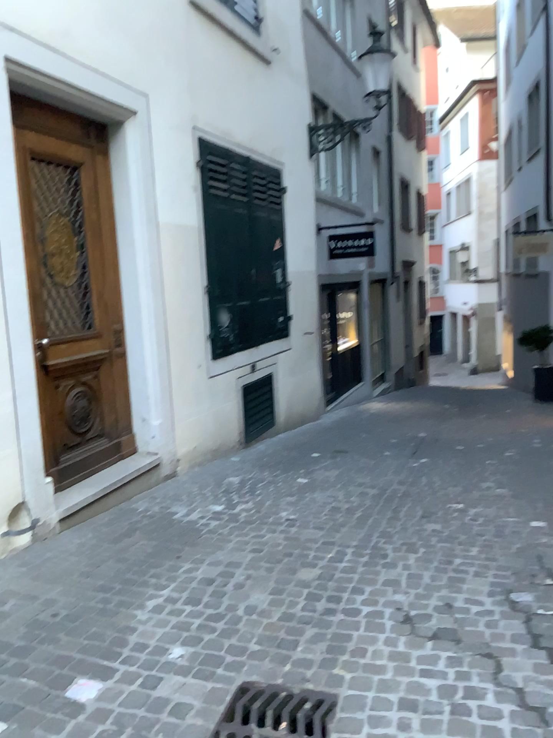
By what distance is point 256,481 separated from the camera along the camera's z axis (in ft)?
15.8

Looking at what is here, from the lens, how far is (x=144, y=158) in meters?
4.68

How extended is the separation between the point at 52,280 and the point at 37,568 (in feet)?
5.94

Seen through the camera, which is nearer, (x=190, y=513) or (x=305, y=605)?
(x=305, y=605)

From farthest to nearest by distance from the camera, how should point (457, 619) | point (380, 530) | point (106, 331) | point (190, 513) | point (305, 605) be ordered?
point (106, 331), point (190, 513), point (380, 530), point (305, 605), point (457, 619)

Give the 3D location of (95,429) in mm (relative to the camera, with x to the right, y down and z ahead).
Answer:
(-1308, 498, 4461)

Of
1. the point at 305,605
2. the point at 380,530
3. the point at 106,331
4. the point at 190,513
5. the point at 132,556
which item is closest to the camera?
the point at 305,605

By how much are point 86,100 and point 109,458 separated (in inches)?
98.0

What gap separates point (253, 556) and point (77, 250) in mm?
2408

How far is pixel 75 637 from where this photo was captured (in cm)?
253

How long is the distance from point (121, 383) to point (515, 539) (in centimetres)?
297

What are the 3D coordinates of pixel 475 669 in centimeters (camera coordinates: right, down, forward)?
(71, 110, 220)

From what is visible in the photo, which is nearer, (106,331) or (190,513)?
(190,513)

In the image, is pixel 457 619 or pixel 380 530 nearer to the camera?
pixel 457 619

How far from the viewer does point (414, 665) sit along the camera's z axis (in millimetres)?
2254

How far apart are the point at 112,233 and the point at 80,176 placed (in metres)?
0.52

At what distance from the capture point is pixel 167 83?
4.79 metres

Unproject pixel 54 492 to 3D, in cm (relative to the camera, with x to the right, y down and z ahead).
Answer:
(-140, 84, 389)

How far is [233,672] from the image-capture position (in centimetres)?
231

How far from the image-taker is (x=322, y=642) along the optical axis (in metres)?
2.46

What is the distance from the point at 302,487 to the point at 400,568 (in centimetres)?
161

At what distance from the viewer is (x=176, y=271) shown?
4984 mm

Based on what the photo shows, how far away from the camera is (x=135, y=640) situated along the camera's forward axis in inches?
98.7
